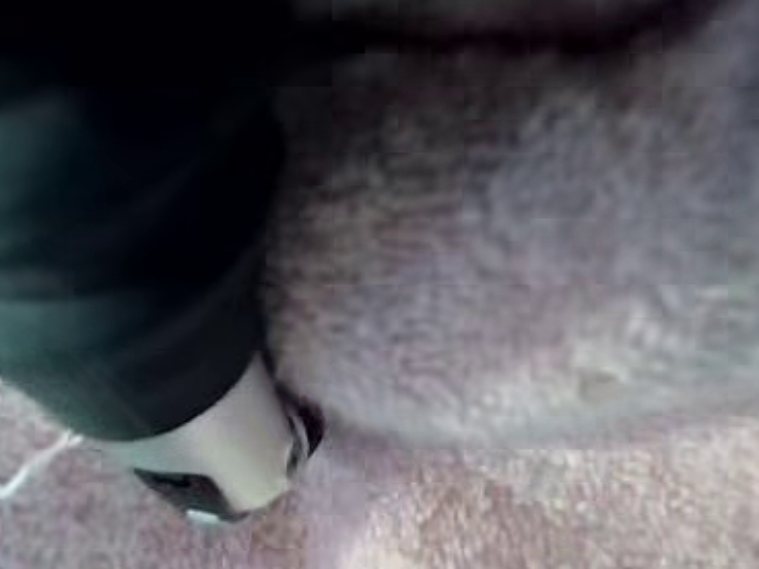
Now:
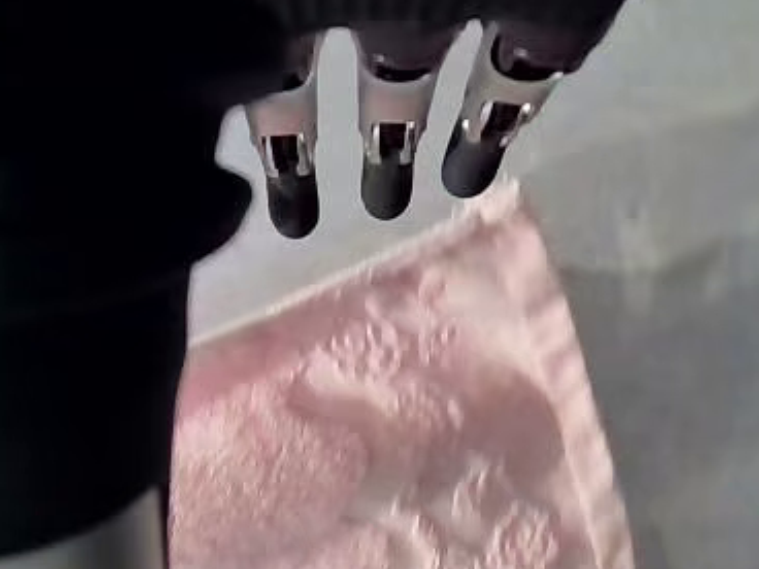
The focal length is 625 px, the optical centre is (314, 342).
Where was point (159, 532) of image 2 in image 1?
on the gripper
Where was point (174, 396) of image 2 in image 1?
on the gripper
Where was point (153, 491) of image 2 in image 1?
on the gripper
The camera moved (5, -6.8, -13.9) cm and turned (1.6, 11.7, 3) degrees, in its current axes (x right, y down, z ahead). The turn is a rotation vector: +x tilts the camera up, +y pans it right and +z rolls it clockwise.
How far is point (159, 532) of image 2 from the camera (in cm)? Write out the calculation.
Same point in image 1: it moves with the camera, so can't triangulate
Depth by eye ≈ 6.8 cm
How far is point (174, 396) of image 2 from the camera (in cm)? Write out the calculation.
Same point in image 1: it moves with the camera, so can't triangulate
Depth by eye ≈ 6.7 cm
